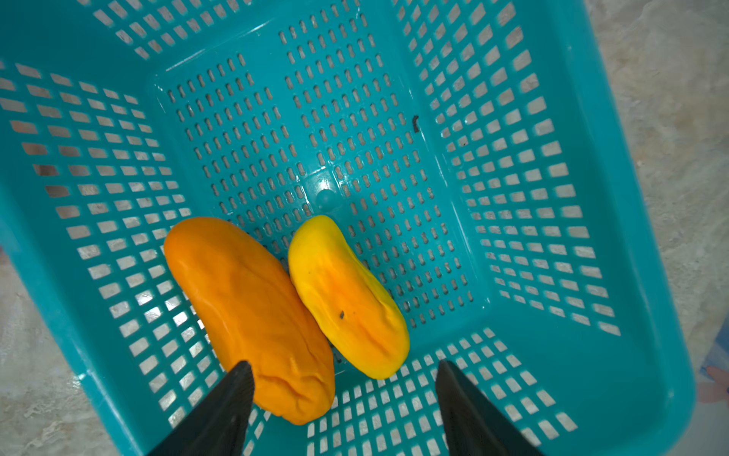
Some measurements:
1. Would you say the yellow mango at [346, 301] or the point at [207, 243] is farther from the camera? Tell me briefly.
the yellow mango at [346, 301]
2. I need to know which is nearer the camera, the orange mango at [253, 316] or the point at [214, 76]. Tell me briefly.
The orange mango at [253, 316] sits closer.
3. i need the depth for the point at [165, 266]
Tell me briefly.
Approximately 166 millimetres.
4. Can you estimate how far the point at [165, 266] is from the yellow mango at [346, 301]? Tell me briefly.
approx 120 millimetres
